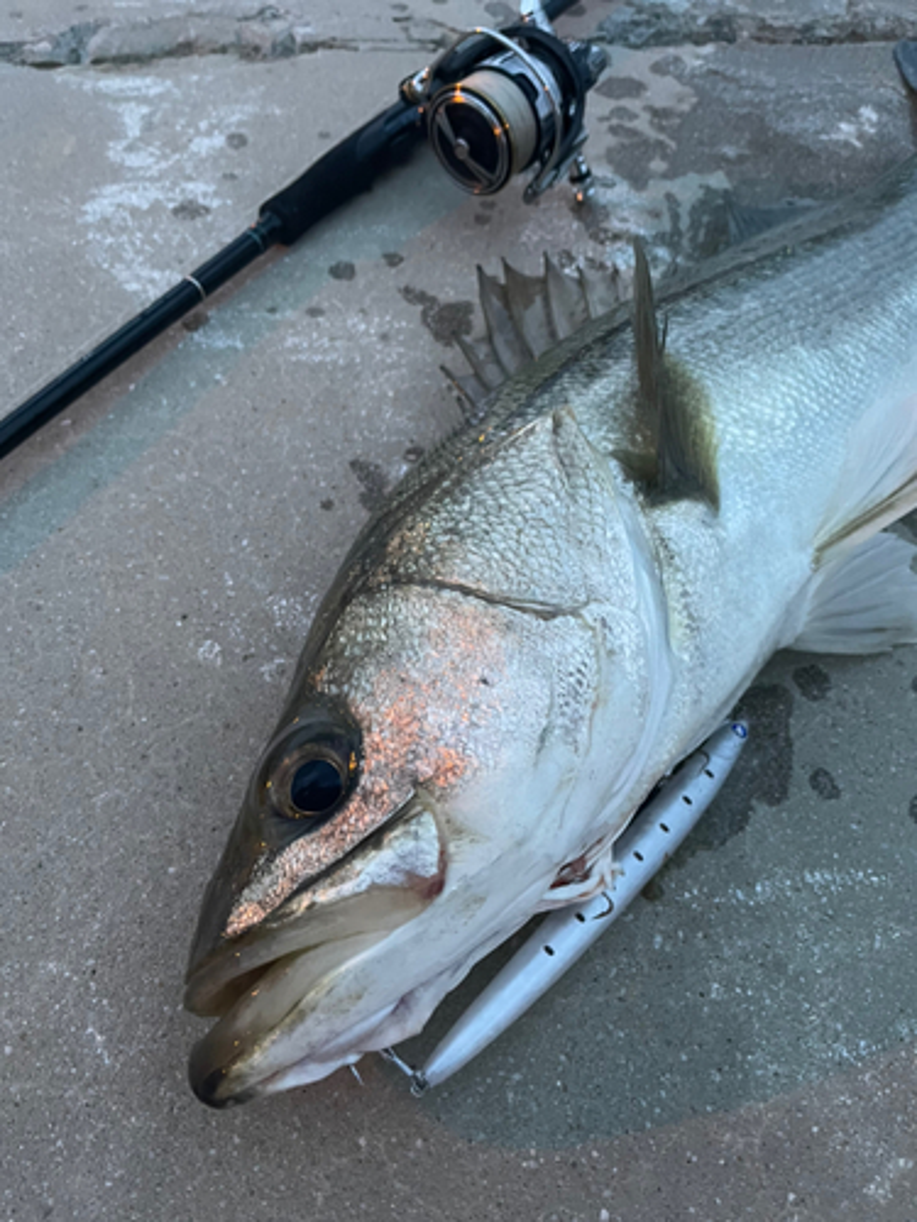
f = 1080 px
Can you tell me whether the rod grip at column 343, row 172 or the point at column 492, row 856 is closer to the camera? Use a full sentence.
Of the point at column 492, row 856 and the rod grip at column 343, row 172, the one nearer the lens is the point at column 492, row 856.

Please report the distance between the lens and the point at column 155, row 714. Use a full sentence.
The image puts the point at column 155, row 714 at a depth of 342 mm.

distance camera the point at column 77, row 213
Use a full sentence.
Judging by eye, the point at column 77, row 213 is 460 mm from the camera.

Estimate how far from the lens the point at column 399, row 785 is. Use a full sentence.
The image puts the point at column 399, row 785 at a depth of 242 mm.

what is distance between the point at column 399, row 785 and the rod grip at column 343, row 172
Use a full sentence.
A straight line from the point at column 399, row 785 to the rod grip at column 343, row 172 would be 305 mm long.

